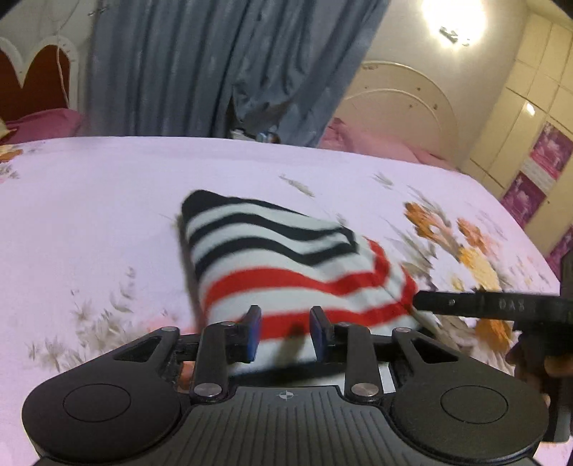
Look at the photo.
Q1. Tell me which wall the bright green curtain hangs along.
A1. The curtain is blue-grey rather than bright green, and it hangs along the back wall.

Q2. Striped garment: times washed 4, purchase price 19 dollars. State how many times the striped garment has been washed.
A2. The striped garment has been washed 4 times.

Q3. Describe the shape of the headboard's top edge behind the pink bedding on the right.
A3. The headboard's top edge is curved like an arch.

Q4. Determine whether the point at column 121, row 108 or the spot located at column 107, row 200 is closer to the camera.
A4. The spot located at column 107, row 200 is closest.

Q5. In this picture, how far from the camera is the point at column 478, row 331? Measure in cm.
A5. Estimated at 29.8 cm.

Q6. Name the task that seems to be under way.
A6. Folding a striped garment

